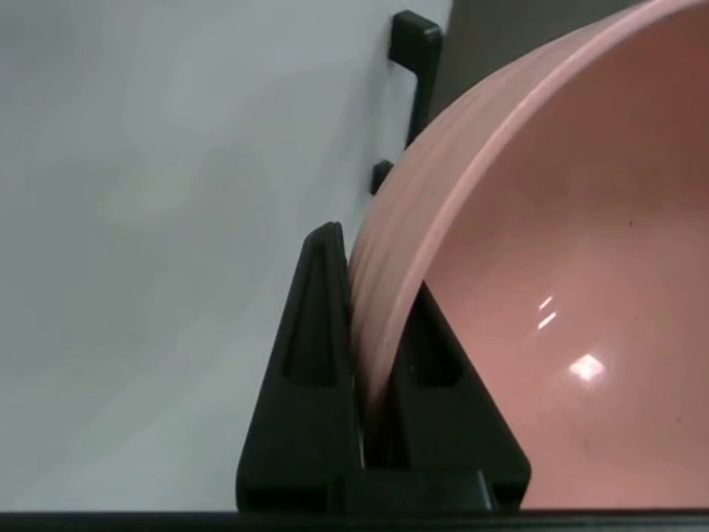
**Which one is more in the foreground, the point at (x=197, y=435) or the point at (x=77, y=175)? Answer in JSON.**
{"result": "point at (x=77, y=175)"}

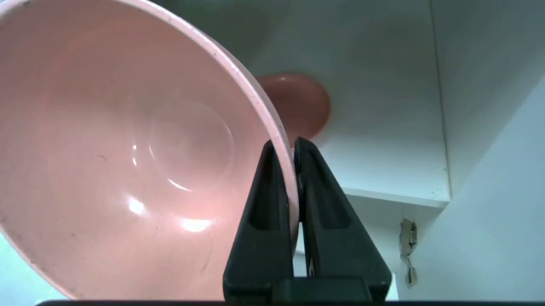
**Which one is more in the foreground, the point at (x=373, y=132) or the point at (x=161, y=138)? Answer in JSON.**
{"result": "point at (x=161, y=138)"}

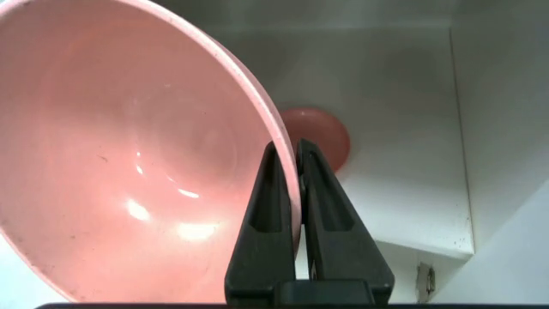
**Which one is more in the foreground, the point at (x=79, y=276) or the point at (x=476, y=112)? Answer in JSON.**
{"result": "point at (x=79, y=276)"}

